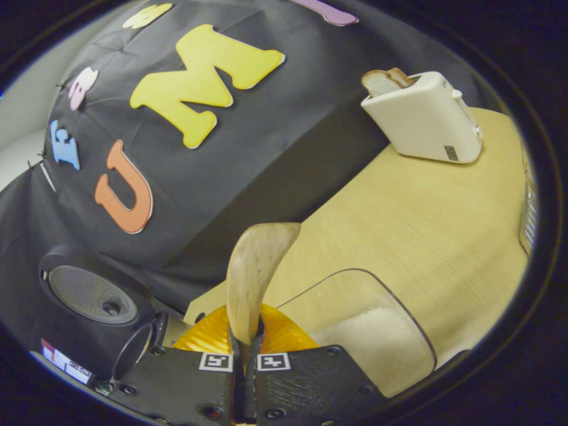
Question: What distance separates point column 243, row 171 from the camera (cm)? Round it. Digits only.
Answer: 51

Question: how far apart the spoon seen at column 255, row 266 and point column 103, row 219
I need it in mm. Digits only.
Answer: 882

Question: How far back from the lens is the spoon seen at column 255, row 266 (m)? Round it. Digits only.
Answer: 0.09

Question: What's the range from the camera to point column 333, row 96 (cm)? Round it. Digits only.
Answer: 42

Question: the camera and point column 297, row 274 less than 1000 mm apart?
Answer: yes

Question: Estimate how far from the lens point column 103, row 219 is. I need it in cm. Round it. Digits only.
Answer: 57

